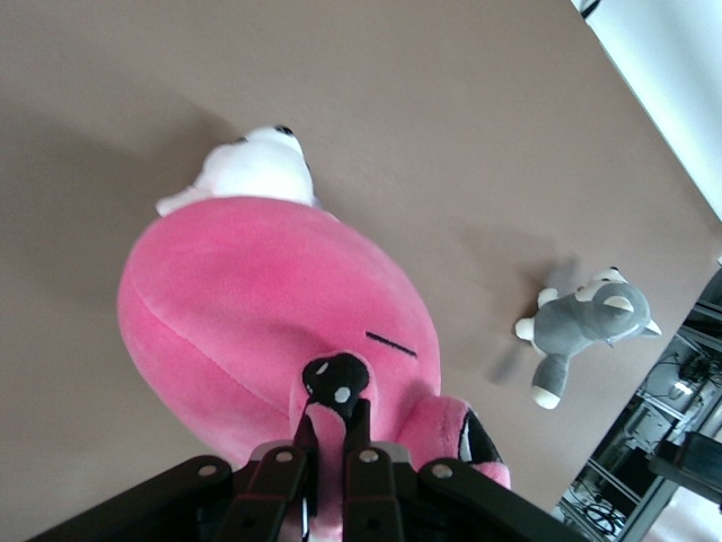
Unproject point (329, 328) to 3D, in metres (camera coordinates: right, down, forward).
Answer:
(-0.014, 0.021, 0.179)

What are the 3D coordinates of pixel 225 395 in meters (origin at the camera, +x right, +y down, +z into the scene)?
(-0.055, 0.047, 0.170)

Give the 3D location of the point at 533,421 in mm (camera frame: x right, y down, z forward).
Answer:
(364, 315, 939)

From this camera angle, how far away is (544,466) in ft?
3.357

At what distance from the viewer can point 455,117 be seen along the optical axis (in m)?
0.607

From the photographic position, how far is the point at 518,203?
71.0 centimetres

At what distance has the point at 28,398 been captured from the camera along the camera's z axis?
48.8cm

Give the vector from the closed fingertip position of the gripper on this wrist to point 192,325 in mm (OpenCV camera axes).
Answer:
(-60, -42, 13)

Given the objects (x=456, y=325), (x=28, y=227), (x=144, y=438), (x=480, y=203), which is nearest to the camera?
(x=28, y=227)

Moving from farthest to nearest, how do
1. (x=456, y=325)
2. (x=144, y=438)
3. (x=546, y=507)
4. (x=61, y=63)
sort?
(x=546, y=507) → (x=456, y=325) → (x=144, y=438) → (x=61, y=63)

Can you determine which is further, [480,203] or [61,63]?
[480,203]

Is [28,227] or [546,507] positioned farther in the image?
[546,507]

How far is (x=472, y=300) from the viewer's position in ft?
2.421

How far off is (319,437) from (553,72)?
2.291 feet

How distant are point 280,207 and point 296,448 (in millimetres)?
123

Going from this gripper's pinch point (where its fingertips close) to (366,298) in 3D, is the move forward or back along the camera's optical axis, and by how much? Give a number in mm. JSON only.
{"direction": "forward", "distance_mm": 25}

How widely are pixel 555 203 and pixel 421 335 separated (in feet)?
2.123

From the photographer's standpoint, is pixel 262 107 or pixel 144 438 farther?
pixel 144 438

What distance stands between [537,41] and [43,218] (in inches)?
26.15

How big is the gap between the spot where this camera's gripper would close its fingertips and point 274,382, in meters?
0.033

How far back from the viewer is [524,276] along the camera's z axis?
2.537 ft

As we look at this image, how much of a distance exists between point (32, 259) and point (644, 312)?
2.738ft

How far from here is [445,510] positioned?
103mm

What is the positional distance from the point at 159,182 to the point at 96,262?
4.37 inches

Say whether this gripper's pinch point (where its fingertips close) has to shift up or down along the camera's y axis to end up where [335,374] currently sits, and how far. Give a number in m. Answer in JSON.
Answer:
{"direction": "up", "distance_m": 0.029}

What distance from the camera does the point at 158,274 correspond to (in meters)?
0.186

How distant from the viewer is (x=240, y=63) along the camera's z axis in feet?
1.540
